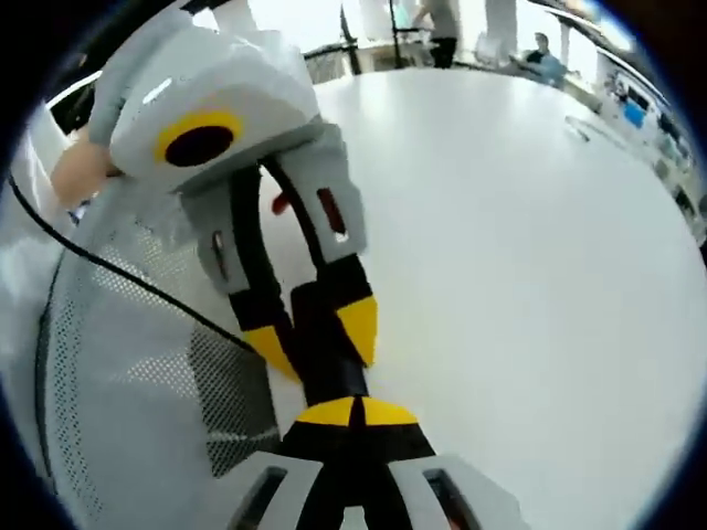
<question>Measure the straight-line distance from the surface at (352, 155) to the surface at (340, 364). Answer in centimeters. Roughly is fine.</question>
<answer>23 centimeters</answer>
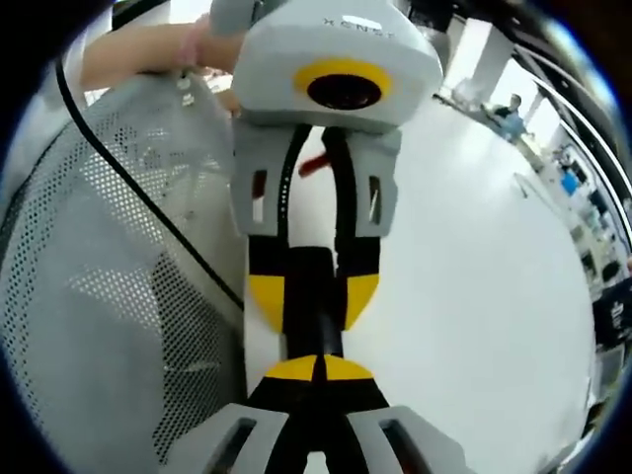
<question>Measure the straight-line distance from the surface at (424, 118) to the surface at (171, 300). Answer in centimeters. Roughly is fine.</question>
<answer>58 centimeters</answer>
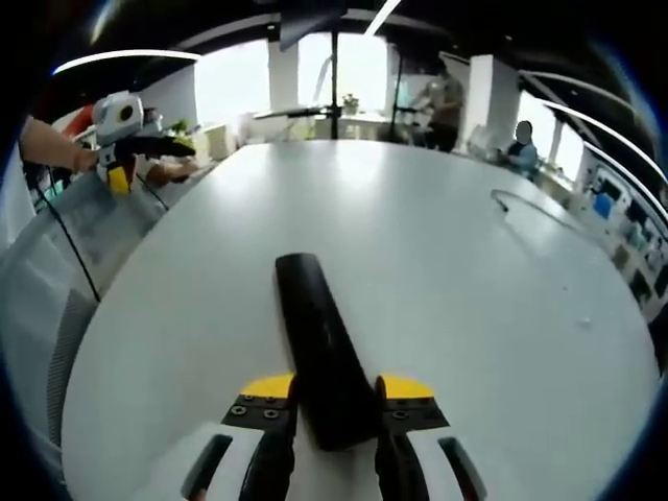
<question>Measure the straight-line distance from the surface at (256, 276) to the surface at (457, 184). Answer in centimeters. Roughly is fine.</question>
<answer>44 centimeters</answer>
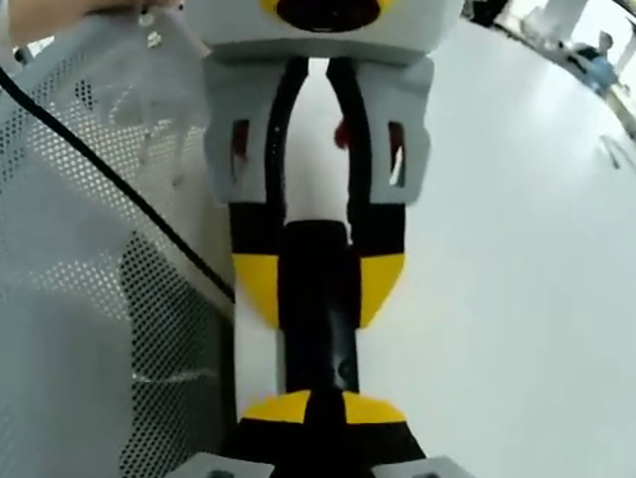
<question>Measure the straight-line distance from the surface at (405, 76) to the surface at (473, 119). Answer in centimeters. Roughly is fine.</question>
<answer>21 centimeters</answer>
